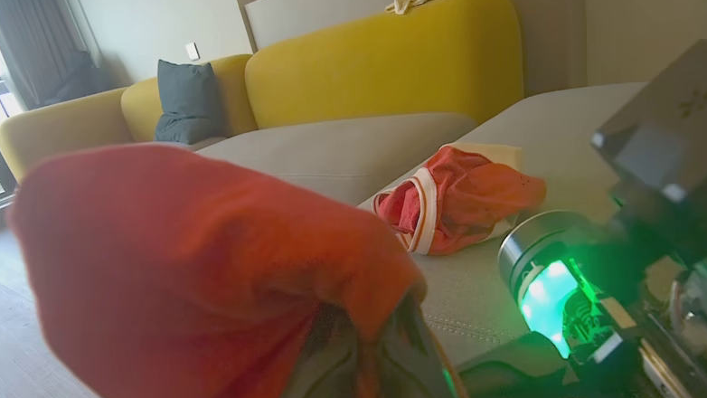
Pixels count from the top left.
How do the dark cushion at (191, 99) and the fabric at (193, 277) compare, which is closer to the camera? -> the fabric
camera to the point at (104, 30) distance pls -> 3.0 meters
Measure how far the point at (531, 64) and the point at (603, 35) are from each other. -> 0.3 meters
